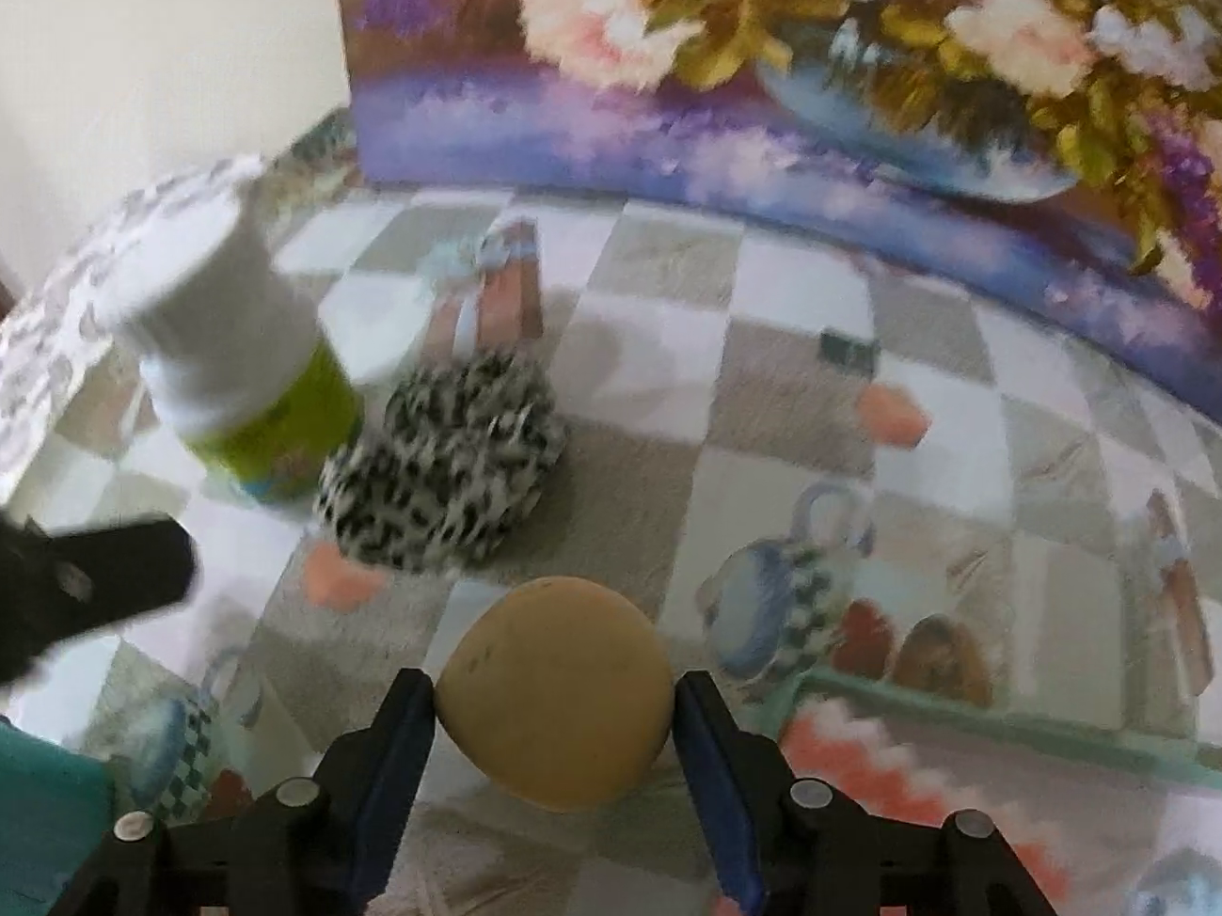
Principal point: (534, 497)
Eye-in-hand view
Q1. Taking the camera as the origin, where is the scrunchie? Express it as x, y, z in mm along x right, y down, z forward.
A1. (-27, -17, 146)

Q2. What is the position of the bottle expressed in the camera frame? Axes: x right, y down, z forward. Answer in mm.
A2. (-80, -43, 133)

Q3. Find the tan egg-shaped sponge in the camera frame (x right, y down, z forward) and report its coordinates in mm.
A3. (3, 35, 111)

